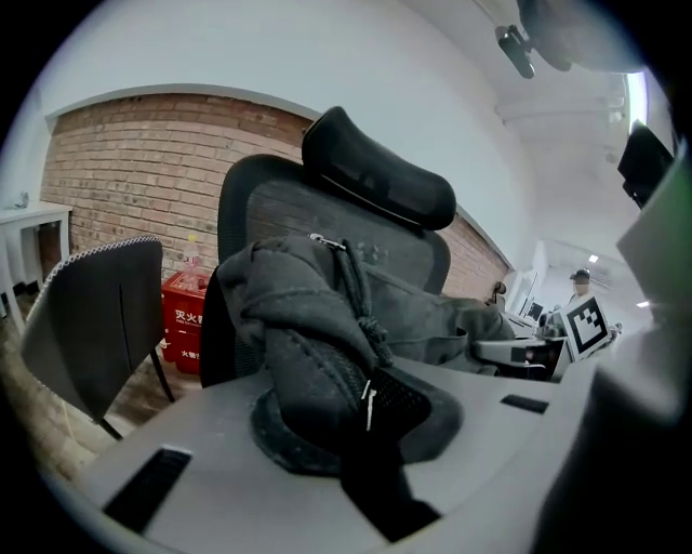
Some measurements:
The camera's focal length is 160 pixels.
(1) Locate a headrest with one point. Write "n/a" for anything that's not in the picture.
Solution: x=378, y=174
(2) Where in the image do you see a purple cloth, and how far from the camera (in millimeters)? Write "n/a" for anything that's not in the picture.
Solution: n/a
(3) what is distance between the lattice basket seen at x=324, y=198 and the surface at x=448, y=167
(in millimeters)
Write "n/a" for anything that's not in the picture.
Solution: n/a
